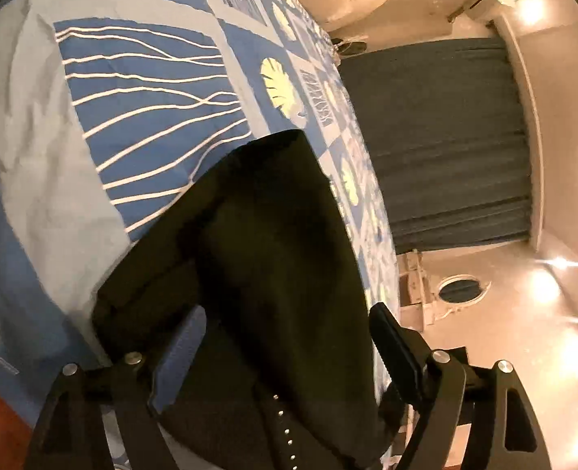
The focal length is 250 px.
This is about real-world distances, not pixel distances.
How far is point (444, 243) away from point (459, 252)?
0.993 ft

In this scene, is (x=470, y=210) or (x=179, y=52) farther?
(x=470, y=210)

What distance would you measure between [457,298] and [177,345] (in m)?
3.220

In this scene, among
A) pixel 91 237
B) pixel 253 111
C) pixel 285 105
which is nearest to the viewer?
pixel 91 237

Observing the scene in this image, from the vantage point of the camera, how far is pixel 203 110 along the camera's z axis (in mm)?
150

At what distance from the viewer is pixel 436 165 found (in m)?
2.564

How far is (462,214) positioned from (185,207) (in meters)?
3.493

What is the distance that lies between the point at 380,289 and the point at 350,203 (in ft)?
1.190

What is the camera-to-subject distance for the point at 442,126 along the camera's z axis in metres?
2.327

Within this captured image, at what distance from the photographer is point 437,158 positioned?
2519 mm

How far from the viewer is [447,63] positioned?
1926 mm

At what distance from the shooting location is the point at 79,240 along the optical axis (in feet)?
0.226

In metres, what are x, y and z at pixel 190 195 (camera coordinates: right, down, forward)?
(-0.053, -0.021, 0.125)

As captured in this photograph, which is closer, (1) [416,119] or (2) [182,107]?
(2) [182,107]

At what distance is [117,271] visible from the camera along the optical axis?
0.269ft

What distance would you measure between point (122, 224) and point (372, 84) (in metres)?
3.010

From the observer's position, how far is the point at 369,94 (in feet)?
7.915

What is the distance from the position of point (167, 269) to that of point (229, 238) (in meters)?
0.043

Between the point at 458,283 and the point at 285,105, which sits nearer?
the point at 285,105

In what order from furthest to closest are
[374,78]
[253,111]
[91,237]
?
[374,78], [253,111], [91,237]

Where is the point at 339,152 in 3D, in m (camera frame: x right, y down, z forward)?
(0.122, -0.200, 0.571)

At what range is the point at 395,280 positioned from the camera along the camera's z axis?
1431mm

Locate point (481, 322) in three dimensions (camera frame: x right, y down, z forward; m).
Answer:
(2.100, 0.939, 1.970)
